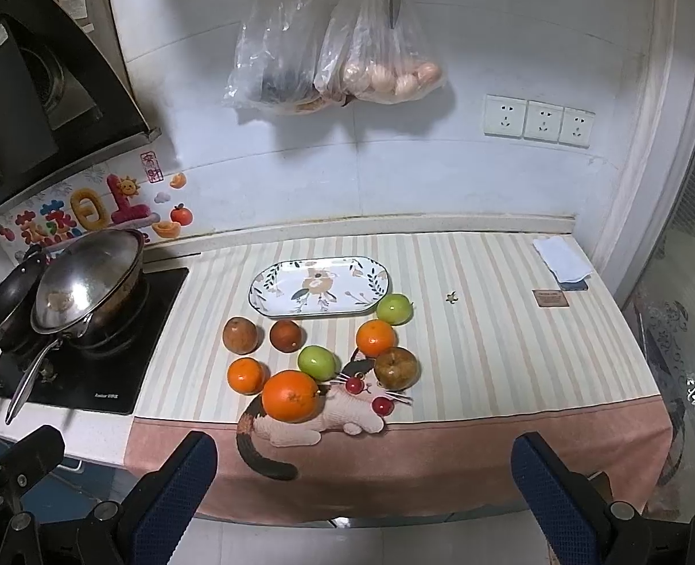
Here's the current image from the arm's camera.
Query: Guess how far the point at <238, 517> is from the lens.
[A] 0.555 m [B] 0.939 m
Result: A
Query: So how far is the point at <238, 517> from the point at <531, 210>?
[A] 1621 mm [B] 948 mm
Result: B
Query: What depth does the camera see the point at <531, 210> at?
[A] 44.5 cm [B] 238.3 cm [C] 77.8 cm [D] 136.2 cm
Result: C
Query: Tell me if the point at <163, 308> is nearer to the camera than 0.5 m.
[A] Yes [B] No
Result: B
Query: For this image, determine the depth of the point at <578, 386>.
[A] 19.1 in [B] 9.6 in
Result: A
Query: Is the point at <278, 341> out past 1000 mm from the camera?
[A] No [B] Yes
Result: A
